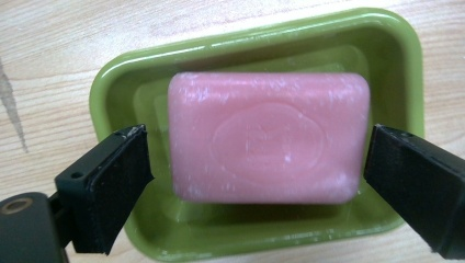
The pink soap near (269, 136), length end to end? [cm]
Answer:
6.9
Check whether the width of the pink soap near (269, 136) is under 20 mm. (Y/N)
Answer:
N
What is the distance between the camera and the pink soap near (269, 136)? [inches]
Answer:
3.4
